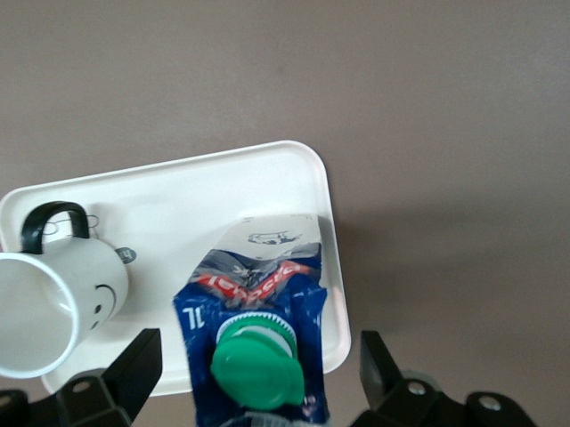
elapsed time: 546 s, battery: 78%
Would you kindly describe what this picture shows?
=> A mug and a one-litre carton sit on a white tray on a plain brownish-grey surface, with two black gripper fingers at the bottom edge.
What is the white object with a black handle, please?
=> A mug
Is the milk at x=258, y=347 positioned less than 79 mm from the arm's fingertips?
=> yep
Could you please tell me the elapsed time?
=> 546 s
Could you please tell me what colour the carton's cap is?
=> Green
